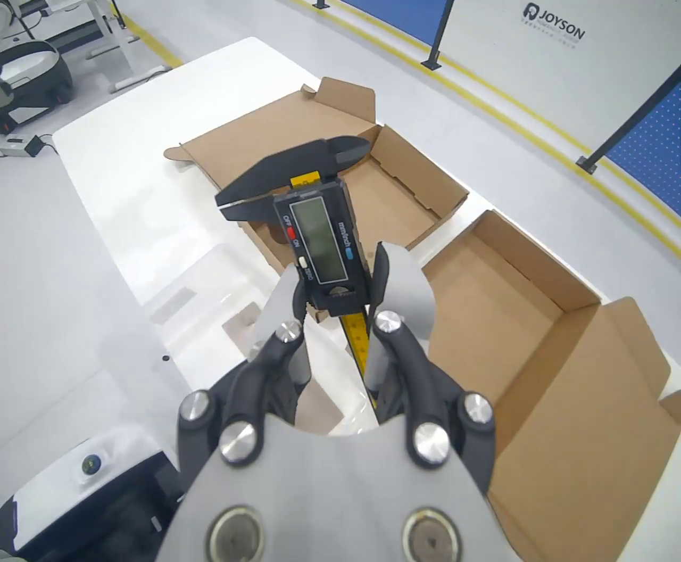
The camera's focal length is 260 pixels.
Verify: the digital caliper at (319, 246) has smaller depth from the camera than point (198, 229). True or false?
True
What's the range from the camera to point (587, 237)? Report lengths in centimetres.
145.6cm
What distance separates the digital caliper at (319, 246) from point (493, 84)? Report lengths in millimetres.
2635mm
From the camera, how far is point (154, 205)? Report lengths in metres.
0.465m
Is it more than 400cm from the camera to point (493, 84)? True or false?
False
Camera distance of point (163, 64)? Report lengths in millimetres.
2018mm
